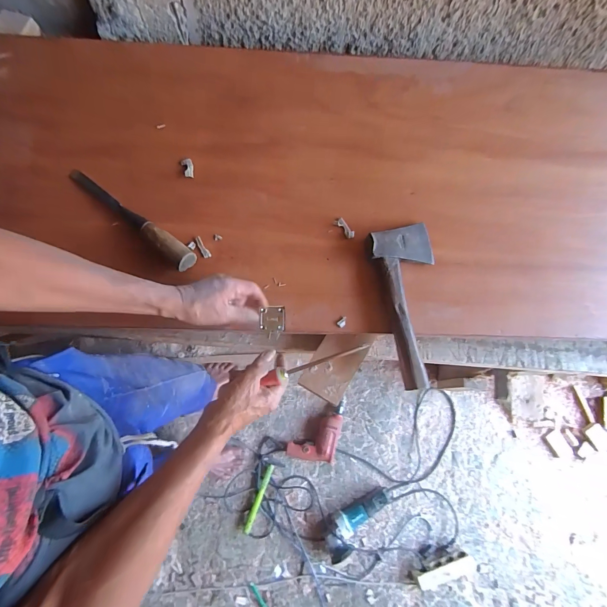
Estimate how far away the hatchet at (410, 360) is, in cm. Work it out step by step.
Endpoints: (388, 230), (427, 388)
Actual span ≈ 27.2 cm
Apparent span = √((427 - 388)² + (388 - 230)²) = 163 px
Focal length ≈ 330 px
Depth = focal length × actual span / apparent span = 330 × 27.2 / 163 = 55.1 cm
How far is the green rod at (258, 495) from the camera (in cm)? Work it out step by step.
Endpoints: (272, 464), (245, 534)
Actual span ≈ 25.6 cm
Apparent span = √((272 - 245)² + (534 - 464)²) = 75 px
Depth = focal length × actual span / apparent span = 330 × 25.6 / 75 = 112.6 cm
